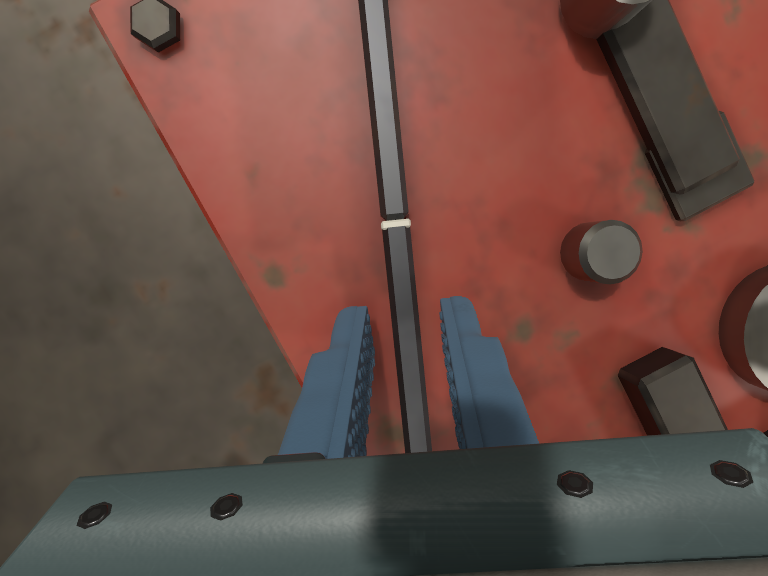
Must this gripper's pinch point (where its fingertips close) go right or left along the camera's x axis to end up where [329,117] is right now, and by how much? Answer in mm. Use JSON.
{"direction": "left", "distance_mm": 28}

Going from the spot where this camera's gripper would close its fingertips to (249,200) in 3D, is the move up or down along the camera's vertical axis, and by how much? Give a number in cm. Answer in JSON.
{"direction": "up", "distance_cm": 4.6}

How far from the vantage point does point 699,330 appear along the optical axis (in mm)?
181

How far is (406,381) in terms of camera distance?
0.560ft

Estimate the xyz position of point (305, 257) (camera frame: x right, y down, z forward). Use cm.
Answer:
(-2.9, -1.1, 17.6)

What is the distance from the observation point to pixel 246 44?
168mm

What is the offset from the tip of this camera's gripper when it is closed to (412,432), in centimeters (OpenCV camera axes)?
(0.3, 4.0, 0.9)

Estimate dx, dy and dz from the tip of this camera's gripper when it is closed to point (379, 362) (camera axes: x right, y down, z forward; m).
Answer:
(-0.010, 0.015, 0.017)

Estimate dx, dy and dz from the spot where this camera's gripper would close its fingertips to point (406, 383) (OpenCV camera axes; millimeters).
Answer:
(0, 21, 8)

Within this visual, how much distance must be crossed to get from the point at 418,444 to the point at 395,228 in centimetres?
8.0

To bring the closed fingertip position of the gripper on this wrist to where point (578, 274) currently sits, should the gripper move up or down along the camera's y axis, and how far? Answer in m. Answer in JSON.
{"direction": "up", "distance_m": 0.018}

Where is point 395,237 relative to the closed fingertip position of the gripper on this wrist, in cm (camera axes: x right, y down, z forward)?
(-0.4, -3.1, 0.3)

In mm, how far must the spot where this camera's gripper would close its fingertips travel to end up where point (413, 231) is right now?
37

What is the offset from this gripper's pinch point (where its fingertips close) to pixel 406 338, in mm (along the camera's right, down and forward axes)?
(0, 5, 6)

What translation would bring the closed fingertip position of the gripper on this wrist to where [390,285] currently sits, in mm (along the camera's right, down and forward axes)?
(-5, -14, 5)

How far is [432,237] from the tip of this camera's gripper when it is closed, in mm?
36

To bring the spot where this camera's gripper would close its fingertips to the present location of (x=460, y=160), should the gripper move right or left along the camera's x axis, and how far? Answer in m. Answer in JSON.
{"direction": "right", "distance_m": 0.021}

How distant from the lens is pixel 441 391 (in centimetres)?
18.1
